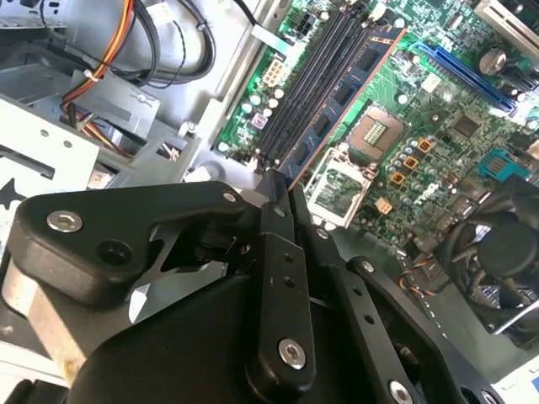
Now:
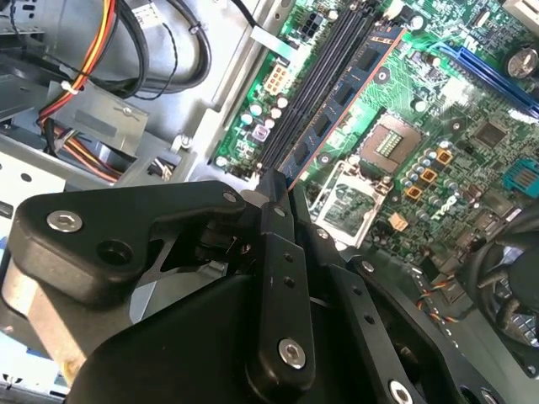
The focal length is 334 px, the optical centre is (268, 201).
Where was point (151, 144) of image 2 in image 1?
[160, 129]
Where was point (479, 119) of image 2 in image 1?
[456, 112]
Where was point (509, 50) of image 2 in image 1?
[480, 50]
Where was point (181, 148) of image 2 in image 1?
[187, 133]
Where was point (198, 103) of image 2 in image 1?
[203, 94]
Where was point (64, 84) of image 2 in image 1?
[86, 72]
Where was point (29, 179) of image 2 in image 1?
[70, 146]
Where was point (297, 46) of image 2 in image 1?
[293, 43]
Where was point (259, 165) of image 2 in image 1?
[257, 150]
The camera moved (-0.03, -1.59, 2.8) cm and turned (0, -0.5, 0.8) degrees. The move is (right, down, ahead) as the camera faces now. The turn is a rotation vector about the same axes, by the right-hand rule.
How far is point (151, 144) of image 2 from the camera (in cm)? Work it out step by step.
In image 1: (160, 129)
Lens distortion: small
Without the rotation = (160, 129) rotated by (0, 0.5, -0.8) degrees = (162, 131)
Parallax in y = 131 - 144 = -13 px
Pixels from centre = 131 - 201 = -70 px
Depth = (focal length * move down - pixels from centre * move ahead) / parallax = (334 * (-1.59) - (-70) * 2.8) / (-13) = (-531.06 - (-196)) / (-13) = -335.06 / (-13) = 25.8 cm
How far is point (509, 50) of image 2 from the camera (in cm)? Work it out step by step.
In image 1: (480, 50)
Lens distortion: small
Without the rotation = (480, 50) rotated by (0, 0.5, -0.8) degrees = (482, 46)
Parallax in x = 482 - 509 = -27 px
Pixels from centre = 482 - 268 = 214 px
Depth = (focal length * move right - pixels from centre * move ahead) / parallax = (334 * (-0.03) - 214 * 2.8) / (-27) = (-10.02 - 599.2) / (-27) = -609.22 / (-27) = 22.6 cm
